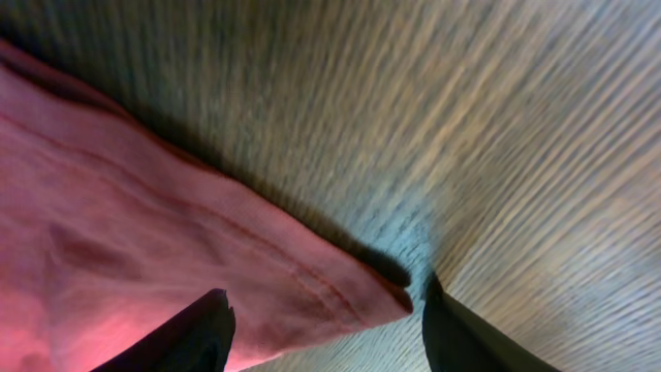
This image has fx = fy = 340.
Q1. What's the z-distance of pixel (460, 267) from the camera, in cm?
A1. 8.8 cm, roughly.

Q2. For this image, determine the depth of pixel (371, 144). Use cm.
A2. Maybe 6.6 cm.

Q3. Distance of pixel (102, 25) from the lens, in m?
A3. It's about 0.061 m away.

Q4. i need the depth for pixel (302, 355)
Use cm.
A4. 14.5 cm, roughly.

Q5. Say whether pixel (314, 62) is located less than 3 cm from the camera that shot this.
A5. no

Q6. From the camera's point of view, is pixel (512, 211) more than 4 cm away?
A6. yes

